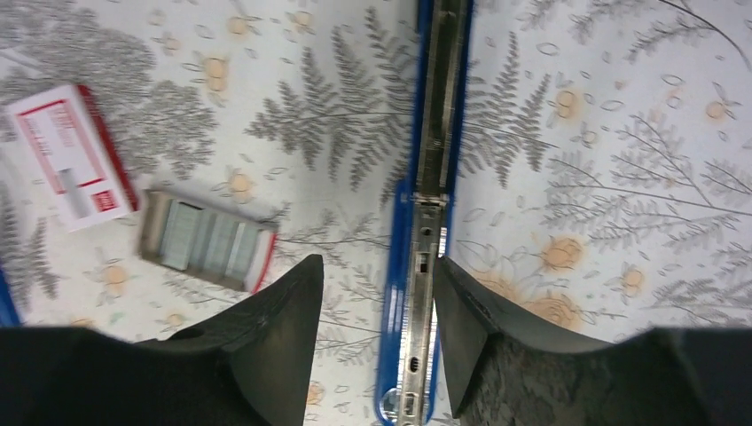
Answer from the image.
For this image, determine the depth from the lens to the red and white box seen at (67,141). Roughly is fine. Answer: 19 centimeters
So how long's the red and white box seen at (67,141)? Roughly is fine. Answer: 7 centimeters
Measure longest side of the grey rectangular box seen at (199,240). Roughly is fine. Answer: 7 centimeters
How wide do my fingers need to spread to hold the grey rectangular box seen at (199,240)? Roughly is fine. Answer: 4 centimeters
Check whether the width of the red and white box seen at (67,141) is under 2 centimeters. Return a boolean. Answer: false
